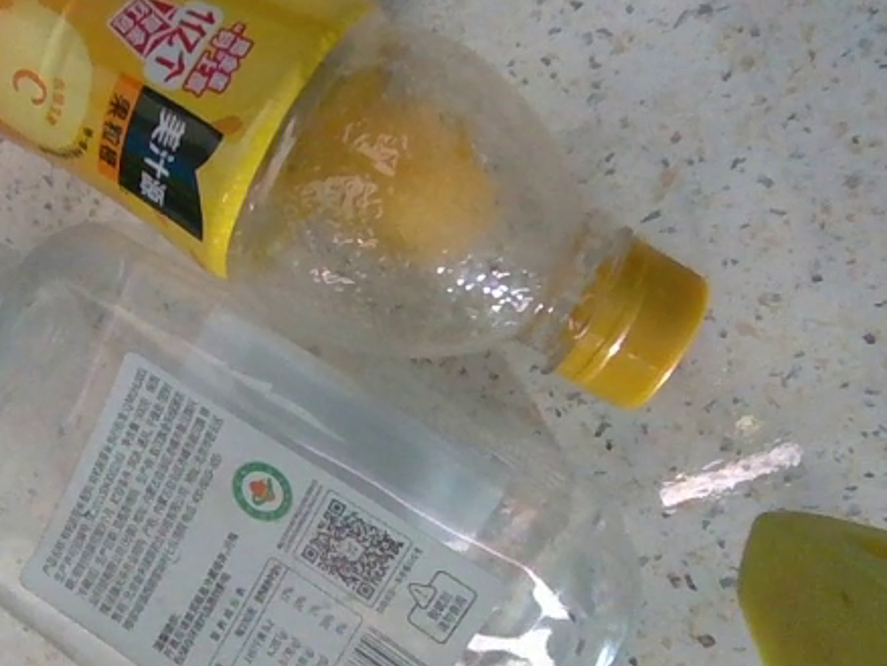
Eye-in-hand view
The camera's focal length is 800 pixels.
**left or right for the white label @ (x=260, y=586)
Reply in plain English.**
Horizontally, the white label @ (x=260, y=586) is offset from the gripper to the left.

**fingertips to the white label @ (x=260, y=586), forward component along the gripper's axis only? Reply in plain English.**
The fingertips would come level with the white label @ (x=260, y=586) after a forward move of 4.3 centimeters.

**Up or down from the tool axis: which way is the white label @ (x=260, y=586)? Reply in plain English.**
For pointing at the white label @ (x=260, y=586), the required vertical shift in the gripper's own frame is down.

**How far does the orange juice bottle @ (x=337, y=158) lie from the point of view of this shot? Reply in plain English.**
In this image, the depth of the orange juice bottle @ (x=337, y=158) is roughly 13.4 centimeters.

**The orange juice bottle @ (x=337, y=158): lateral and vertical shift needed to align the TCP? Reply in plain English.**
To line the gripper up with the orange juice bottle @ (x=337, y=158), it should move 0.1 centimeters to the left and 2.8 centimeters up.

